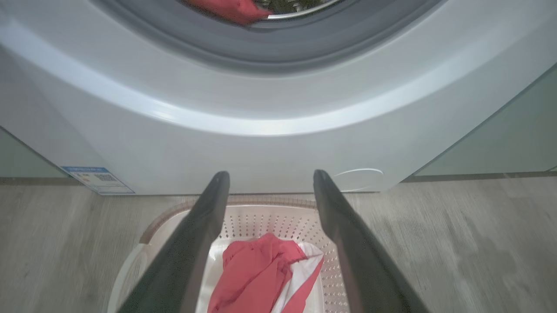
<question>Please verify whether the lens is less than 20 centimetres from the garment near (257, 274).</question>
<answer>No.</answer>
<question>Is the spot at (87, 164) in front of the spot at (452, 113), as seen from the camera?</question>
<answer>No.</answer>
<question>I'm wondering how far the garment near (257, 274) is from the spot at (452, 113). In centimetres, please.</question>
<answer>36</answer>
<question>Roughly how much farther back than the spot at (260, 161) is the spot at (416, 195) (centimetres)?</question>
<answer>21</answer>
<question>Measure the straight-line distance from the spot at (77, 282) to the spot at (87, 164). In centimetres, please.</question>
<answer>24</answer>
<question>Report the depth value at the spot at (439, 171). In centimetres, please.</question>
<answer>46</answer>
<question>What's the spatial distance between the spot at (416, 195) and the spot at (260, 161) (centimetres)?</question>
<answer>45</answer>
